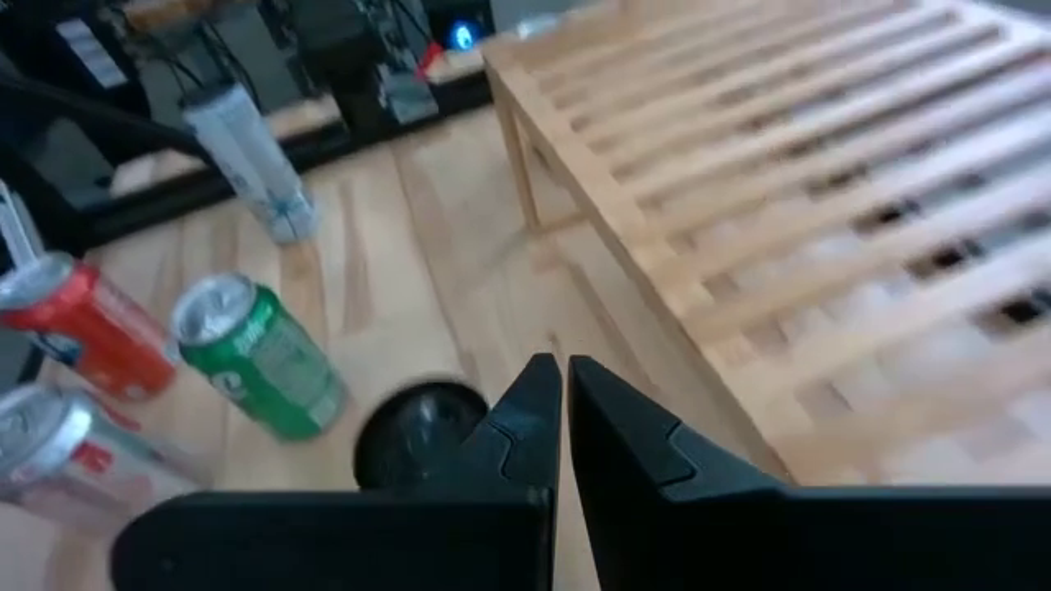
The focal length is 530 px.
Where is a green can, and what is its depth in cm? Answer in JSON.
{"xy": [247, 343], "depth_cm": 31.3}
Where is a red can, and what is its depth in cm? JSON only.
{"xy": [86, 322], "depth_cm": 38.3}
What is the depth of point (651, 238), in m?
0.225
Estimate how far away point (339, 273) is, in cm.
50.7
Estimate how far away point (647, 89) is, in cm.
29.9
